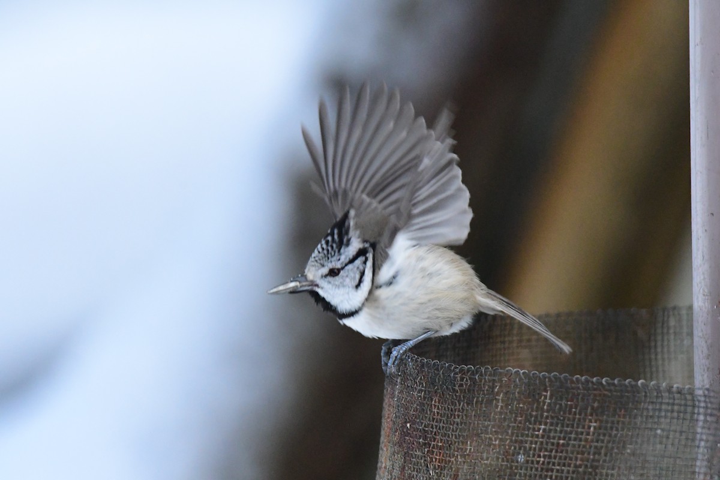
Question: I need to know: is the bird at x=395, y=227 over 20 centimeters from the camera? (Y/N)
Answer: Y.

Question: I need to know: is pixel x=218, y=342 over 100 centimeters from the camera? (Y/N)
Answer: N.

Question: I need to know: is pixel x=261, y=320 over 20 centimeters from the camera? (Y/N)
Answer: Y.

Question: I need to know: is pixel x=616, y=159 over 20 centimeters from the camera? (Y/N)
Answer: Y.

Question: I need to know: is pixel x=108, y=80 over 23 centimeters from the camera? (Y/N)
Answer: Y.

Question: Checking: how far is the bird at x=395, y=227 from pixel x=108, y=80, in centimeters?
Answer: 13.9 centimeters.

